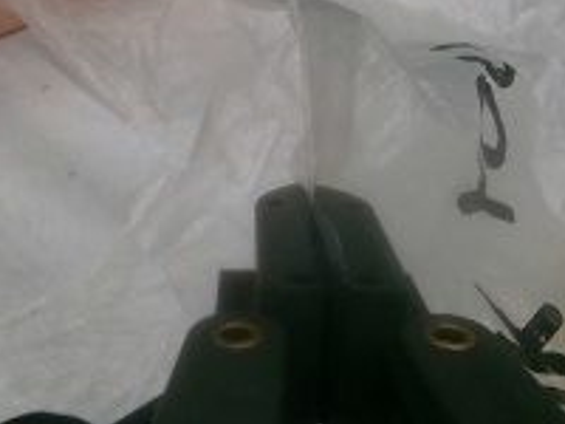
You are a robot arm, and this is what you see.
Looking at this photo, is the spot at pixel (459, 233) or the spot at pixel (46, 60) farther from where the picture was taken? -> spot at pixel (46, 60)
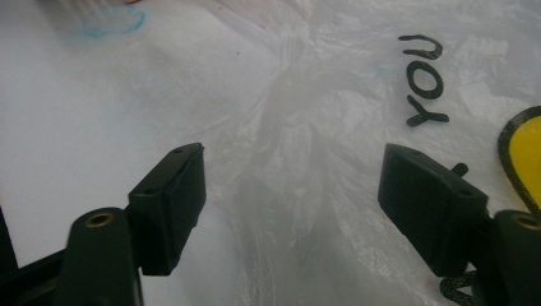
Looking at this photo, is the spot at pixel (226, 218) or the spot at pixel (466, 101) farther from where the picture was taken? -> spot at pixel (466, 101)
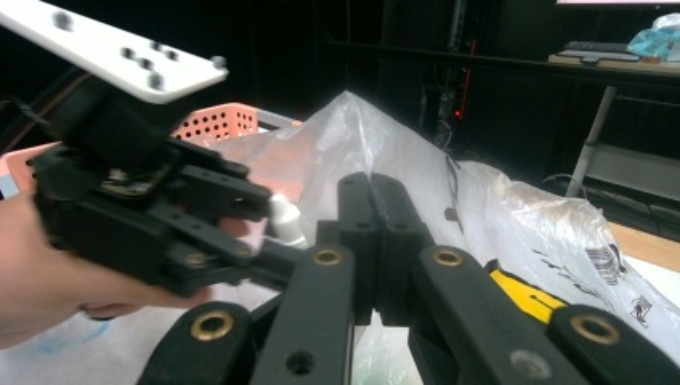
Looking at this photo, is the spot at pixel (480, 95) or the spot at pixel (185, 273) farther from where the picture was taken? -> spot at pixel (480, 95)
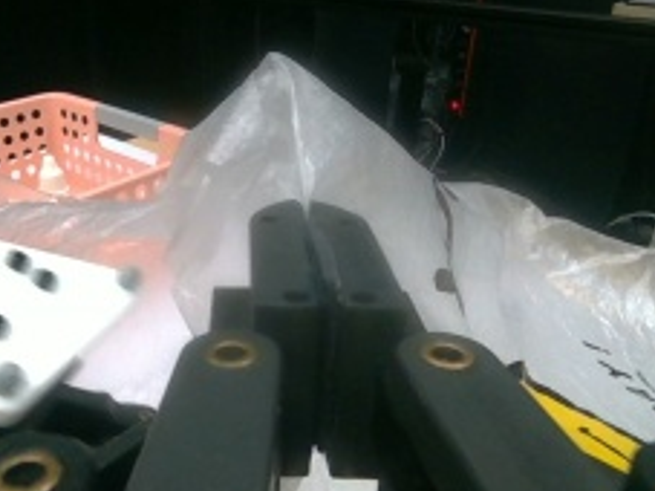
Looking at this photo, is the spot at pixel (457, 157) or the spot at pixel (160, 356) farther from where the picture was taken? -> spot at pixel (457, 157)
